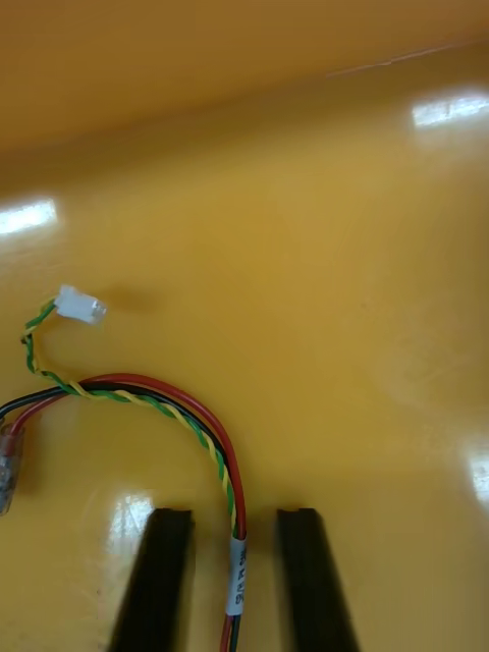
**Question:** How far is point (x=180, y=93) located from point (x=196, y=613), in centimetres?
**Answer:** 13 cm.

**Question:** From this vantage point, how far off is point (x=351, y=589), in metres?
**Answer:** 0.11 m.

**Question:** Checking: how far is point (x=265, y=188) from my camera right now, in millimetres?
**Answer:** 81 mm.

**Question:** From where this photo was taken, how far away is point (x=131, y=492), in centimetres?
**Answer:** 10 cm.

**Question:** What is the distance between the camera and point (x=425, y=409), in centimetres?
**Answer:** 9 cm.

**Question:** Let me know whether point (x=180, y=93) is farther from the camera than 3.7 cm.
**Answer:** Yes.

